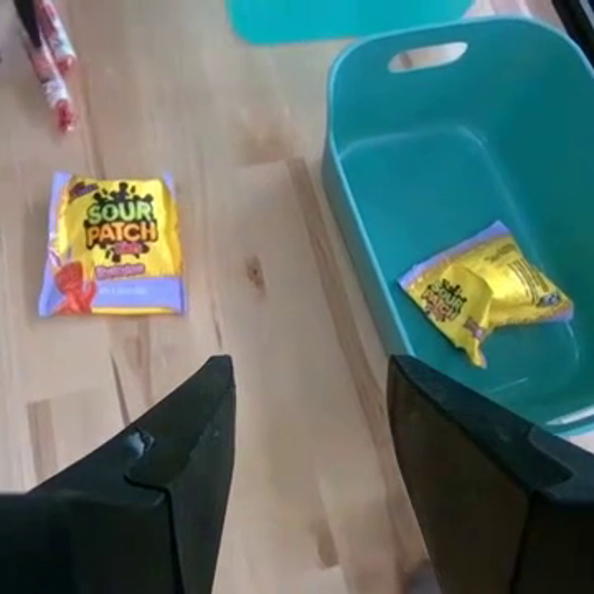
Q: Hit the yellow candy packet @ (525, 299) from its left side, as seen in the image: would it move toward the picture's middle? Return JSON.
A: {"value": "no"}
Q: To get the yellow candy packet @ (525, 299) sliding away from the yellow Sour Patch packet @ (114, 258), which side of it do I hit, right or left, camera view? Return JSON.
A: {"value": "left"}
